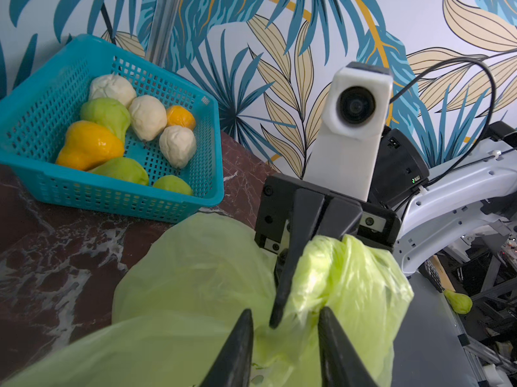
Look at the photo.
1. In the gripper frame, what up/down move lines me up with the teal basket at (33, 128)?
Up by 3.0 centimetres.
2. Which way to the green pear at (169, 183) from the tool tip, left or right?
Left.
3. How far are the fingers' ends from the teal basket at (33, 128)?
40.8 centimetres.
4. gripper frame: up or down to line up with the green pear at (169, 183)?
Down.
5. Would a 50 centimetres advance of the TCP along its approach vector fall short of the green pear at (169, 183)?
No.
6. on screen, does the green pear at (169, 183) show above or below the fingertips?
Above.
